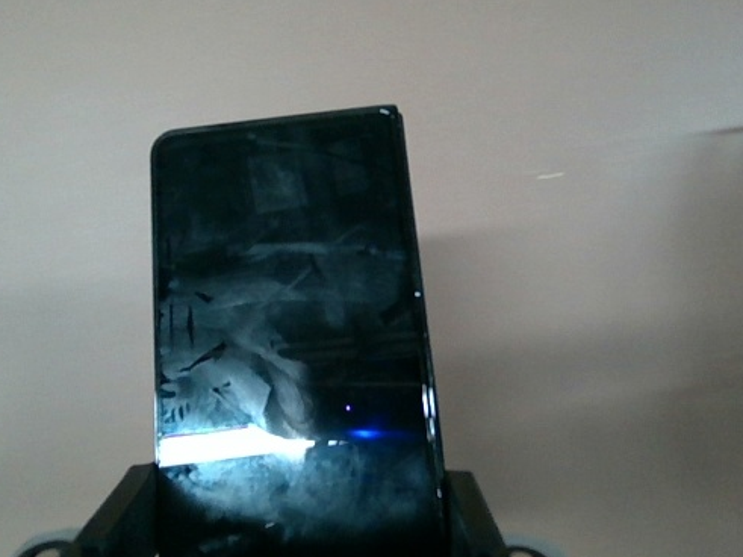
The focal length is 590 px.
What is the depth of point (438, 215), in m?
0.356
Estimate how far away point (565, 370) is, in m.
0.356
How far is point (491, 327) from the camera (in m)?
0.355
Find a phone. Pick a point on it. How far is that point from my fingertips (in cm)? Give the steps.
Where the fingertips would meet: pixel (307, 492), depth: about 16.4 cm
Phone: pixel (303, 518), depth: about 14.6 cm
Forward = object depth - fingertip depth = 14.6 - 16.4 = -1.8 cm
Right of the fingertips: about 0.0 cm
Down from the fingertips: about 0.0 cm
Total distance = sqrt(forward^2 + right^2 + down^2) = sqrt((-1.8)^2 + 0.0^2 + 0.0^2) = 1.8 cm
